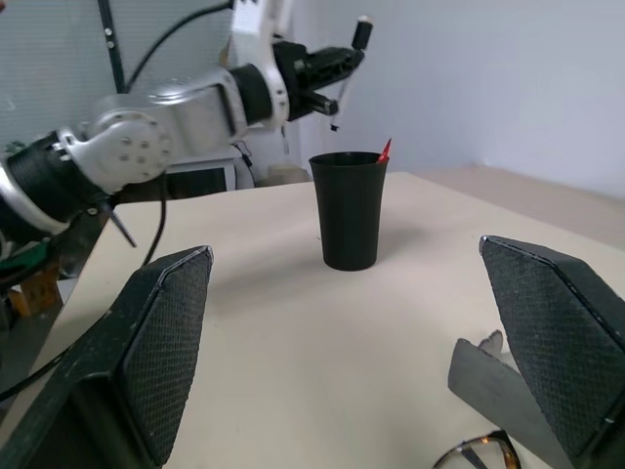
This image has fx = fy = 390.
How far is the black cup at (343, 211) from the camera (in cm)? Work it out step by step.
Physical span ≈ 6.5 cm
Opposite edges: (318, 211), (380, 211)
Apparent span = 380 - 318 = 62 px
Depth = focal length · physical span / apparent span = 390 · 6.5 / 62 = 40.9 cm
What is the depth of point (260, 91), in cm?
30.0
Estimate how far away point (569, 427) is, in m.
0.068
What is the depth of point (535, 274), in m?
0.078
